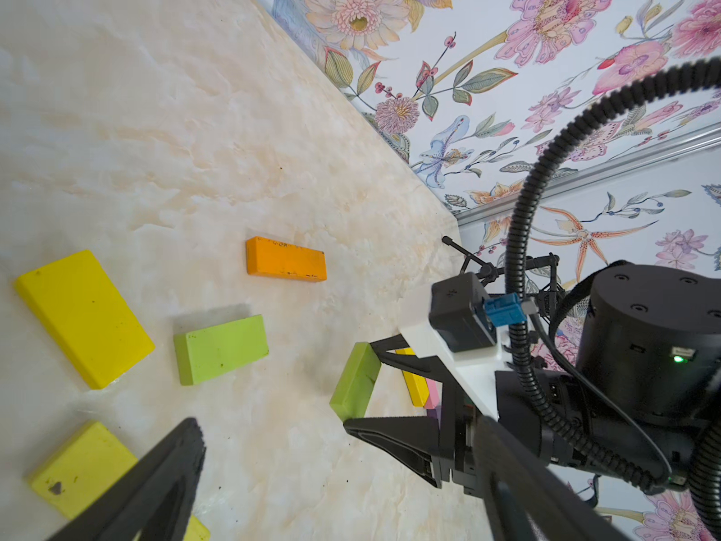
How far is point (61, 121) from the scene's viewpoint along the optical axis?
157mm

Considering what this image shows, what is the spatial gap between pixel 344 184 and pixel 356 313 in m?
0.162

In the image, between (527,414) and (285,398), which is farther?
(285,398)

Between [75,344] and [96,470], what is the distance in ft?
0.179

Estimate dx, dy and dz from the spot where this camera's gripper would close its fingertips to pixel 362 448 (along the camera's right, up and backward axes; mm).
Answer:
(8, -122, -219)

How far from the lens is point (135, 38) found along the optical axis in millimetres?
203

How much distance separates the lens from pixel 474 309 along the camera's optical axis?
14.7cm

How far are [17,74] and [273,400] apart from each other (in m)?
0.241

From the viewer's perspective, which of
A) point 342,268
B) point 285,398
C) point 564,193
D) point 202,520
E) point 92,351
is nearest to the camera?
point 92,351

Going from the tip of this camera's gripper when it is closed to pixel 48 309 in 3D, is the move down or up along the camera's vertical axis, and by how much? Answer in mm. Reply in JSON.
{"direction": "up", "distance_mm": 31}

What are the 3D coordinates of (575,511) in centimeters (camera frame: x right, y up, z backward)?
(4.3, -4.5, -6.5)

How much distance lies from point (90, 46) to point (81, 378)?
0.619 feet

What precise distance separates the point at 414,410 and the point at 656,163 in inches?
31.18

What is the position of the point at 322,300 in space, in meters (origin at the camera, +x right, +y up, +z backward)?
(-0.040, -0.029, -0.313)

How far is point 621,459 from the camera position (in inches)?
6.78

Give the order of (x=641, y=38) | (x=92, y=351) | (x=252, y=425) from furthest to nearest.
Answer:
(x=641, y=38) > (x=252, y=425) > (x=92, y=351)

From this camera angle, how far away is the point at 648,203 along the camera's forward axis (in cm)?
73.7

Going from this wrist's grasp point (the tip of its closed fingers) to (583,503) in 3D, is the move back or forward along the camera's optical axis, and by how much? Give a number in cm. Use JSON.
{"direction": "back", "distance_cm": 2.8}

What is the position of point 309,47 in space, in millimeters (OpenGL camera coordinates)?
(-76, 303, -429)

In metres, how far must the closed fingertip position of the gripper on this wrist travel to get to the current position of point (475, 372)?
0.090

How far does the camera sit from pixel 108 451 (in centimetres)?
13.7

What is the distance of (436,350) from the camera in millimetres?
154

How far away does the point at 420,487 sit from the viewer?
1.294ft

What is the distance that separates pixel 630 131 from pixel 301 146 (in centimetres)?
73.5

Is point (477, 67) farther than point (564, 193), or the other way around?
point (564, 193)

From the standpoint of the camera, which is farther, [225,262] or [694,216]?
[694,216]

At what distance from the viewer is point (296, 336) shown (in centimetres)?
27.1
